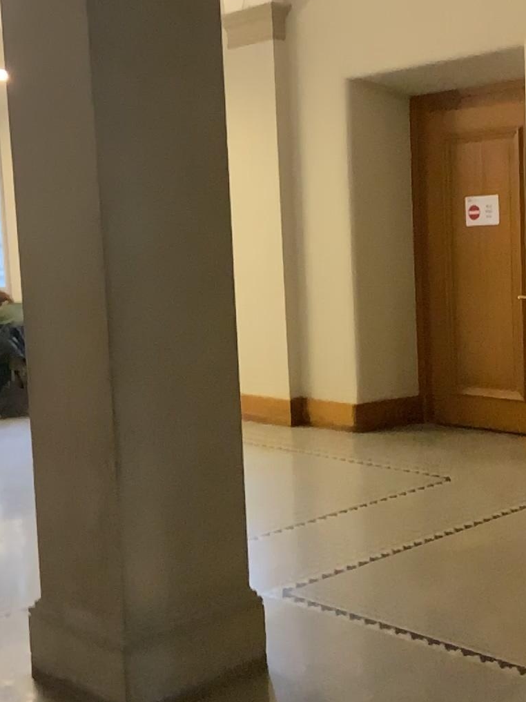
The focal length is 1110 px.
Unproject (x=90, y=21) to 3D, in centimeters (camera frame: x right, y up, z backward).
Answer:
(-54, 102, -343)

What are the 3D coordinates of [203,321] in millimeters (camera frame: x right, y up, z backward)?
(-199, 101, -3752)

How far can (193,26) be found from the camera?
12.0 ft

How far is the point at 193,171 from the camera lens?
145 inches

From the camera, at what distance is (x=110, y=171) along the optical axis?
11.6 feet

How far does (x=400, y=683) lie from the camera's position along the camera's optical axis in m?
3.84

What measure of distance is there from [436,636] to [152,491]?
4.37ft

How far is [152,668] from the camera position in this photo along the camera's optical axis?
3669mm

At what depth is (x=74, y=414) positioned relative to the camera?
370 centimetres

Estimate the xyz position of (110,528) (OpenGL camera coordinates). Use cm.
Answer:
(-50, -58, -367)

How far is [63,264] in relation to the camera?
11.8 ft

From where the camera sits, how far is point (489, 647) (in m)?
4.11

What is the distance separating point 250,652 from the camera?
395cm
